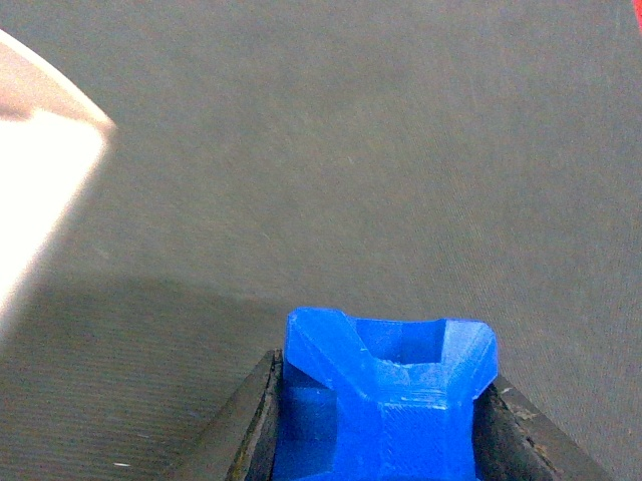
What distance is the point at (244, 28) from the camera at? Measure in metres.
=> 0.333 meters
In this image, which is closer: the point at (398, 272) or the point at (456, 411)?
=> the point at (456, 411)
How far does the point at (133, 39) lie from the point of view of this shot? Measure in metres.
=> 0.326 meters
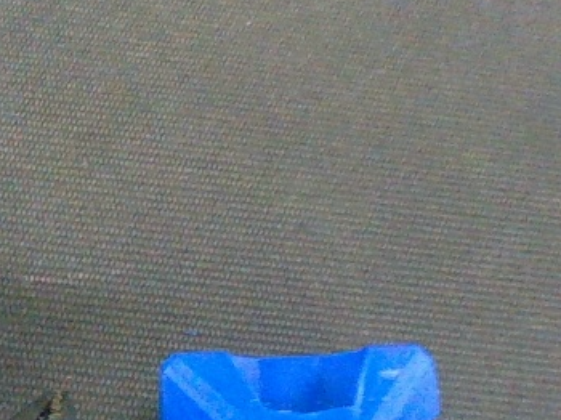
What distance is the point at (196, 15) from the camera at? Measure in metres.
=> 0.220 meters
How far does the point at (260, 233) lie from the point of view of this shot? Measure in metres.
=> 0.192 meters
